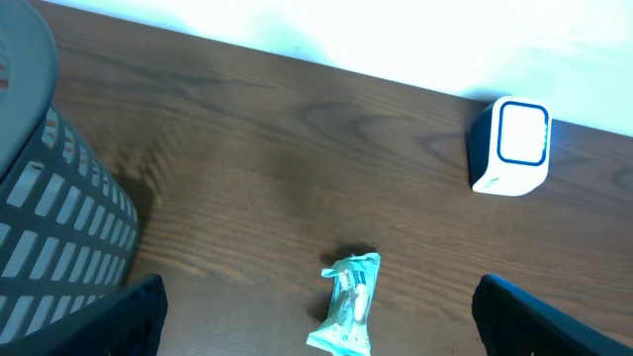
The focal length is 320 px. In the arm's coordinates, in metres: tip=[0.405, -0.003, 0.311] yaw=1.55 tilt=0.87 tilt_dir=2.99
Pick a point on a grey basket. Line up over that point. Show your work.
Grey basket: at (69, 218)
Going straight down, the gripper lands at: (276, 308)
Offset right in the image: about -0.156 m
Offset up in the image: about 0.055 m
Image right, in the arm's axes = (cos(yaw), sin(yaw)) = (cos(1.55), sin(1.55)) = (0.021, 1.000)
Image up, in the arm's axes = (-sin(yaw), cos(yaw)) = (-1.000, 0.021)
Move = offset right * image right + offset up * image up = -0.156 * (0.021, 1.000) + 0.055 * (-1.000, 0.021) = (-0.058, -0.155) m
Target = tip + move = (0.405, -0.003) + (-0.058, -0.155) = (0.347, -0.158) m
Distance to move = sqrt((-0.058)^2 + (-0.155)^2) = 0.165 m
Lined up before the move (within 0.02 m)? 0.165 >= 0.02, so no
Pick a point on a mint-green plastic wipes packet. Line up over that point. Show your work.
Mint-green plastic wipes packet: at (341, 336)
Going straight down, the gripper lands at: (276, 308)
Offset right in the image: about 0.071 m
Offset up in the image: about -0.029 m
Image right, in the arm's axes = (cos(yaw), sin(yaw)) = (cos(1.55), sin(1.55)) = (0.021, 1.000)
Image up, in the arm's axes = (-sin(yaw), cos(yaw)) = (-1.000, 0.021)
Move = offset right * image right + offset up * image up = 0.071 * (0.021, 1.000) + (-0.029) * (-1.000, 0.021) = (0.030, 0.070) m
Target = tip + move = (0.405, -0.003) + (0.030, 0.070) = (0.435, 0.067) m
Distance to move = sqrt(0.030^2 + 0.070^2) = 0.076 m
Lined up before the move (within 0.02 m)? 0.076 >= 0.02, so no
